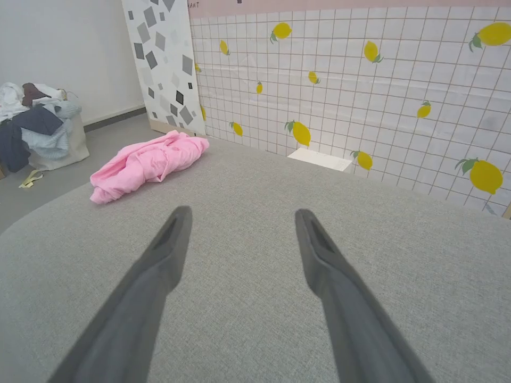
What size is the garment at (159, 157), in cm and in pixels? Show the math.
True size ≈ 23.2 cm
Edge pixels: (92, 184), (206, 139)
Apparent size = sqrt((206 - 92)^2 + (184 - 139)^2) = 123 px
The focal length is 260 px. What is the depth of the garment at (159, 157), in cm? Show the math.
Depth = focal length * true size / apparent size = 260 * 23.2 / 123 = 49.0 cm
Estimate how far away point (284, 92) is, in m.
1.009
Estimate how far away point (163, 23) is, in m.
1.240
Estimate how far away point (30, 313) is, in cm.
30.1
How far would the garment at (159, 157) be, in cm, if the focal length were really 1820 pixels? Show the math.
Depth = focal length * true size / apparent size = 1820 * 23.2 / 123 = 343.3 cm
